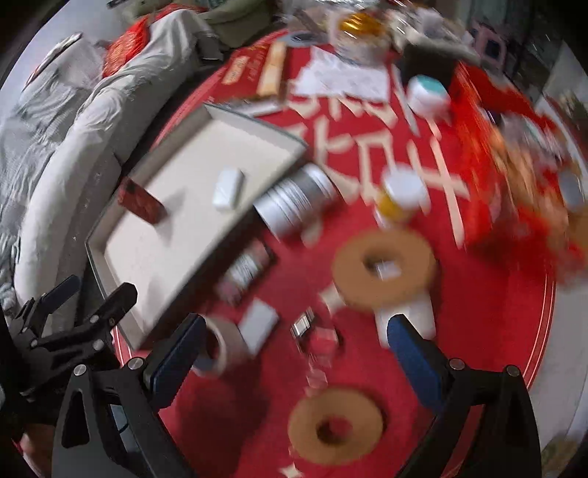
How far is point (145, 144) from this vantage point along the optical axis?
37.32 inches

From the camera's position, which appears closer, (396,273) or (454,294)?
(396,273)

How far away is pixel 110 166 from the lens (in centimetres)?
66.9

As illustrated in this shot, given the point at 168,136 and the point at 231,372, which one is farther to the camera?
the point at 168,136

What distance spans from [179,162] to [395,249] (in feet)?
0.988

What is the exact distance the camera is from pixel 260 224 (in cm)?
23.3

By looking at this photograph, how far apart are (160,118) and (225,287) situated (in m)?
1.371

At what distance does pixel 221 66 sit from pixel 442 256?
1.817 metres

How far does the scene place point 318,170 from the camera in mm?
201

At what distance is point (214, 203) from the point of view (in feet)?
0.775

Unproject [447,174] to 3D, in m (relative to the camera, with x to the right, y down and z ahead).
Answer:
(0.186, -0.095, 0.223)

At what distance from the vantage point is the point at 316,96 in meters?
0.291

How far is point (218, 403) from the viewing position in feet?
0.594

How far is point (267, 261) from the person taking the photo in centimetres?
21.6

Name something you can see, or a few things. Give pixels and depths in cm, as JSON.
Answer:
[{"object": "tray", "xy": [165, 238], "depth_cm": 24.2}, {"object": "white card", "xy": [259, 325], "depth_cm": 19.2}, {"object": "silver tin", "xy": [294, 202], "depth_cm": 19.4}, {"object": "tape roll", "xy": [221, 346], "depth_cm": 16.1}, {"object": "yellow bottle", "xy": [400, 195], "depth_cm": 15.7}]

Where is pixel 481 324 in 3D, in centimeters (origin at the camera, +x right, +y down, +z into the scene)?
(19.2, 7.7, 16.8)

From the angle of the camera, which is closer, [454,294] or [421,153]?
[454,294]

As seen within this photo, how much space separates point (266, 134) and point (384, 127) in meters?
0.157
